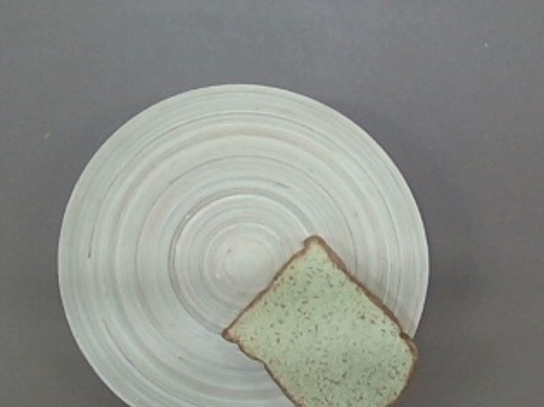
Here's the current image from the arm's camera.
> right or left: where does the bread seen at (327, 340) have to go to get to the plate seen at (204, 194)?
(A) left
(B) right
A
> Considering only the image's vertical axis, to reach the bread, which way does the plate seen at (204, 194) need to move?
(A) up
(B) down
B
> Does the bread stay within the width that fits between gripper fingers opened to 26 centimeters?
(A) Yes
(B) No
A
